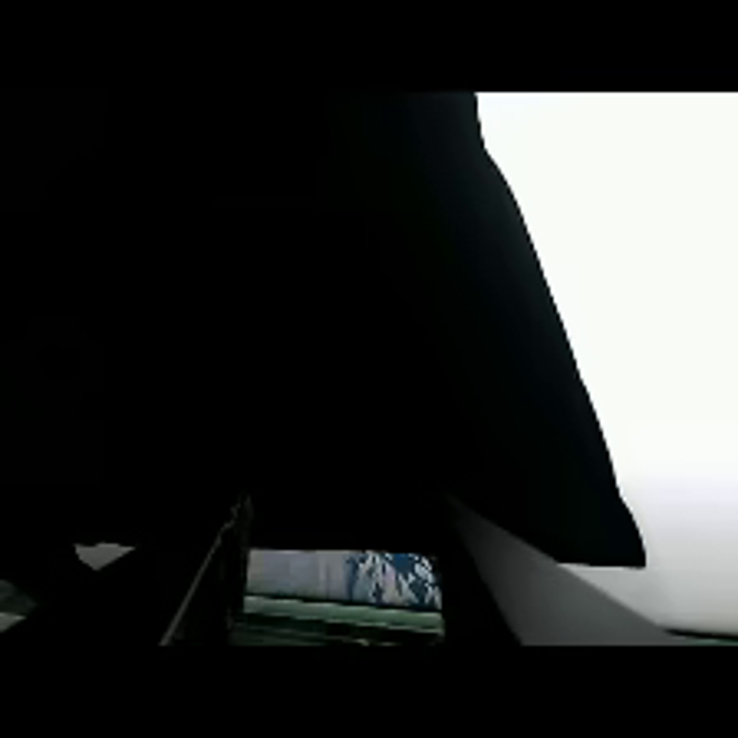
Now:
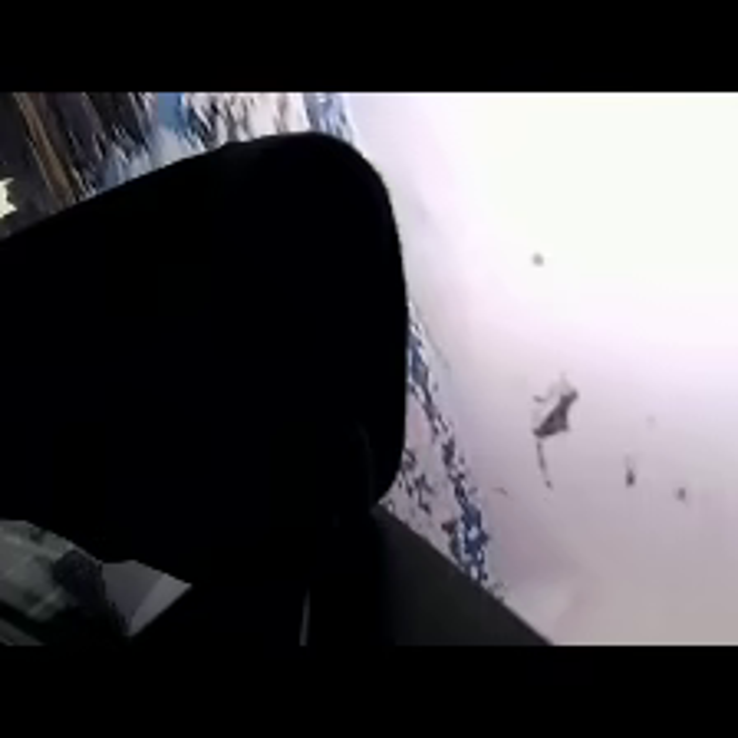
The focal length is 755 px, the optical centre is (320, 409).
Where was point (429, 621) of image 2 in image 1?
on the gripper
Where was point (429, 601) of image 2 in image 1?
on the gripper
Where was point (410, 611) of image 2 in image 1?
on the gripper
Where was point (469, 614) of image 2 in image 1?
on the gripper
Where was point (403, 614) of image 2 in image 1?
on the gripper
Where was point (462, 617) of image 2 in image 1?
on the gripper
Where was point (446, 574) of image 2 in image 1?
on the gripper
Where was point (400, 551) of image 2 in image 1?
on the gripper
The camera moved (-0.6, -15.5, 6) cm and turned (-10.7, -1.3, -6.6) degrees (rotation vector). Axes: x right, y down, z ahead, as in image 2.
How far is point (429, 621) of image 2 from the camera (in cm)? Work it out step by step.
Same point in image 1: it moves with the camera, so can't triangulate
Estimated depth ≈ 10.6 cm
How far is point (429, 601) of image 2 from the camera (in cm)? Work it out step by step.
Same point in image 1: it moves with the camera, so can't triangulate
Estimated depth ≈ 11.2 cm
